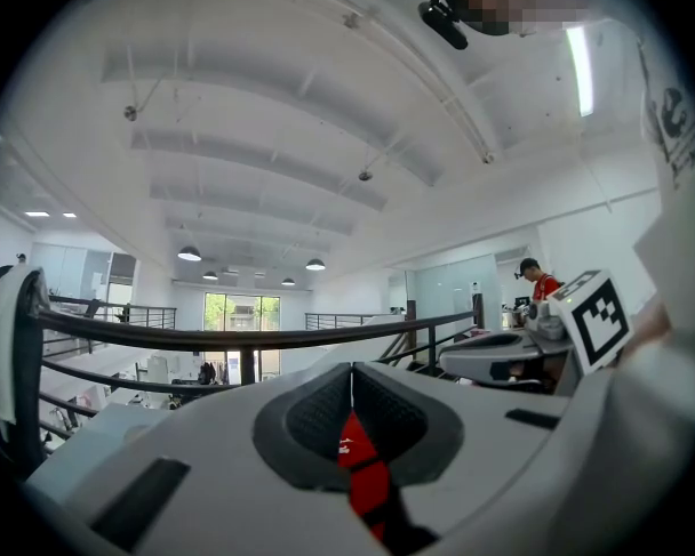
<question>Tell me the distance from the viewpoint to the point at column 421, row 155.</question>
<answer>2.59 m.</answer>
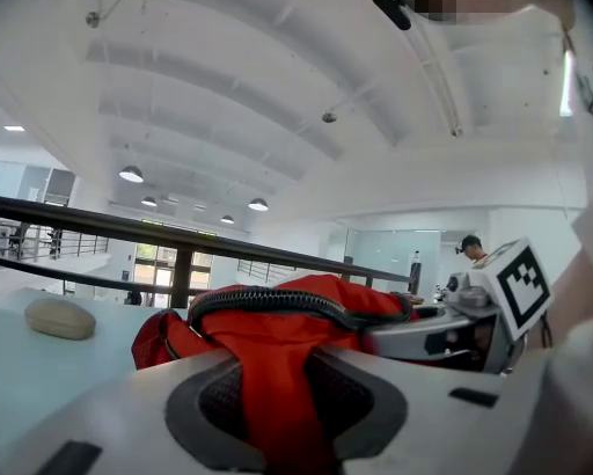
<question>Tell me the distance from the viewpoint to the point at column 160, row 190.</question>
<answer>5.30 m.</answer>
